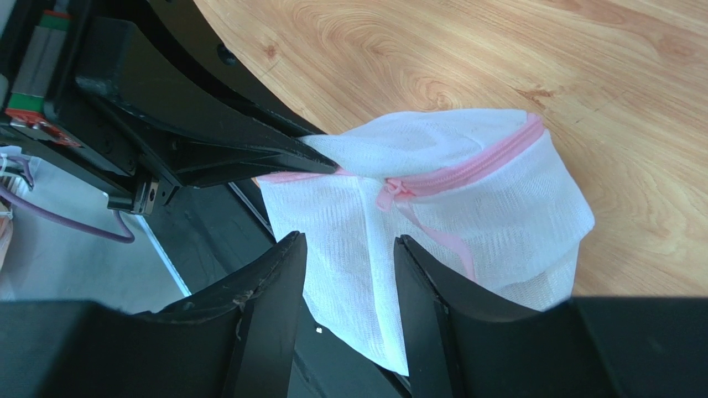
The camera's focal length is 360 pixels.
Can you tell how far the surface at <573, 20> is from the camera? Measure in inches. 9.3
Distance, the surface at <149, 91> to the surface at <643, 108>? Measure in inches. 10.3
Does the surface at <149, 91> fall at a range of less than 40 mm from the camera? nope
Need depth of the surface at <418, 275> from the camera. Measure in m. 0.096
